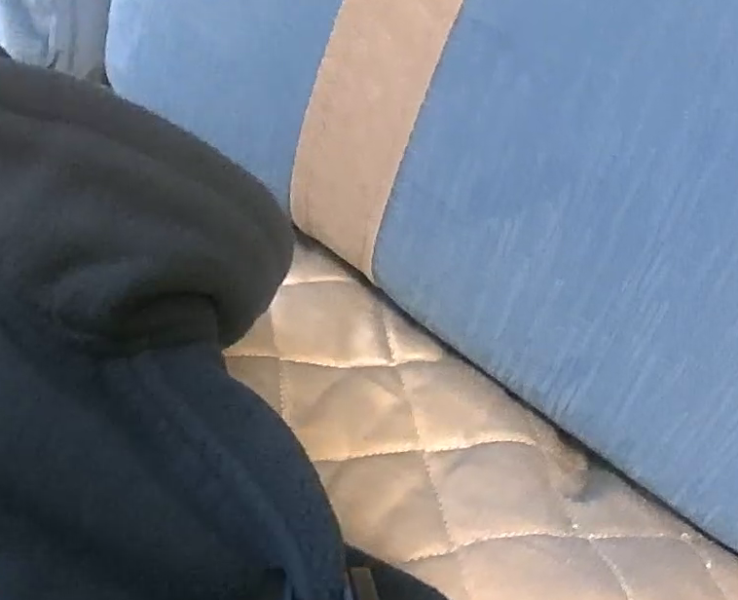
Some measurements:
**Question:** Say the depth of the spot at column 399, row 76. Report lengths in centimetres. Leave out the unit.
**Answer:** 26.0

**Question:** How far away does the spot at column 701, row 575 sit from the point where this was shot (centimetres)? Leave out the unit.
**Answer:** 23.2

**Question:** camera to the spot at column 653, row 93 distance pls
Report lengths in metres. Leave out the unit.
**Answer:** 0.207

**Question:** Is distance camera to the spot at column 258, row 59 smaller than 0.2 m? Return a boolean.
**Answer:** false

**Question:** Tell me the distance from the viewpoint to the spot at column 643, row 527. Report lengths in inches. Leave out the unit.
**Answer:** 9.6

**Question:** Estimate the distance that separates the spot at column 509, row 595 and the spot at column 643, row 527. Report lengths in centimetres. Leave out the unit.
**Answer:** 6.5

